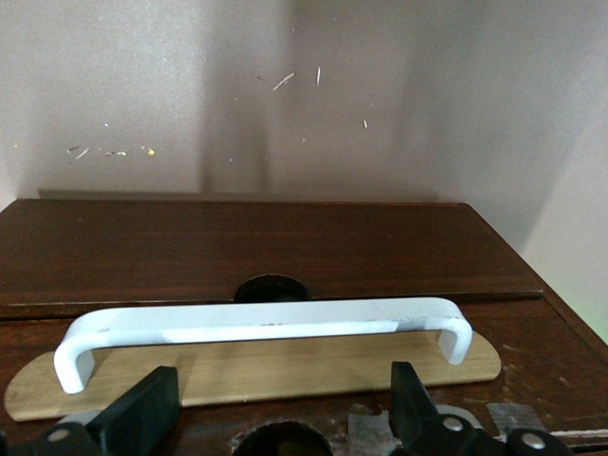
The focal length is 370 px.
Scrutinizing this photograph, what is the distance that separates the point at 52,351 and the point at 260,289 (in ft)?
0.309

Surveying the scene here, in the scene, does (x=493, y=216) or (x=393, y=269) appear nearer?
(x=393, y=269)

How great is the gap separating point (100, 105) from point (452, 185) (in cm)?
26.1

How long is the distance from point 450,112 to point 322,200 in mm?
113

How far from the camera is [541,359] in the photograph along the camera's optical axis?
175 millimetres

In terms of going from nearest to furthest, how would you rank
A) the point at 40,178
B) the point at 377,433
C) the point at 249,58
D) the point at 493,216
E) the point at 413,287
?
the point at 377,433, the point at 413,287, the point at 249,58, the point at 40,178, the point at 493,216

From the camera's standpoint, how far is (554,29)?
0.797 feet

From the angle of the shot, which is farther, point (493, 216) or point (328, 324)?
point (493, 216)

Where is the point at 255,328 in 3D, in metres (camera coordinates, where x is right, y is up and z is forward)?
(-0.019, -0.035, 0.134)

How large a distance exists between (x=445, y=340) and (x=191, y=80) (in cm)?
20.7

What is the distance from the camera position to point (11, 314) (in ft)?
0.554

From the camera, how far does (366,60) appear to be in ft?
0.776

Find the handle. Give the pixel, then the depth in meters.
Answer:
[266, 323], 0.136 meters

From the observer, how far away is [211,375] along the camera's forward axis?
15.0 cm

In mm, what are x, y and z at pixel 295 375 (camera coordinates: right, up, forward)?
(-5, -60, 153)

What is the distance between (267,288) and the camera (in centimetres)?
19.6

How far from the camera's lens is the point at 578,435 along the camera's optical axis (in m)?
0.145

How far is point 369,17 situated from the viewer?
223 millimetres
